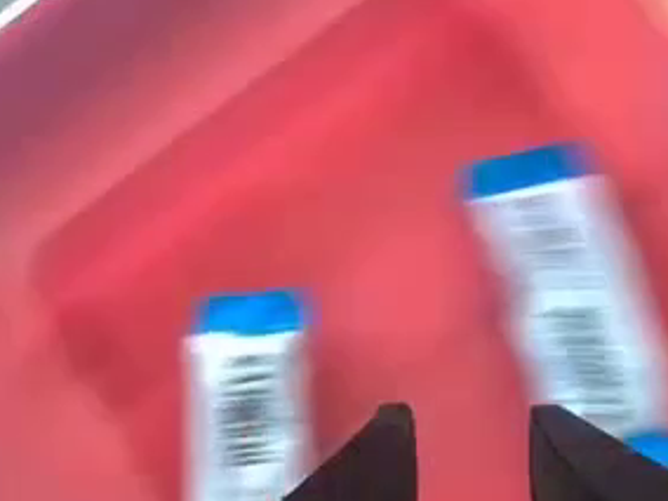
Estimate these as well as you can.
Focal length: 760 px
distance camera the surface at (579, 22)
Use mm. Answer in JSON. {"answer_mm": 226}
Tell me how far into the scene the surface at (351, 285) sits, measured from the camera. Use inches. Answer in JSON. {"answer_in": 8.8}
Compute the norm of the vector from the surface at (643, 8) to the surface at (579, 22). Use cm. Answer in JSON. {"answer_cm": 1.9}
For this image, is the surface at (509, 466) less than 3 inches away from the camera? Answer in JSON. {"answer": false}
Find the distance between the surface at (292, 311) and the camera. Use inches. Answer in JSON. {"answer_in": 8.3}
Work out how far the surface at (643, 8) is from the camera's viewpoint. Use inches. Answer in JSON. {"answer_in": 8.7}
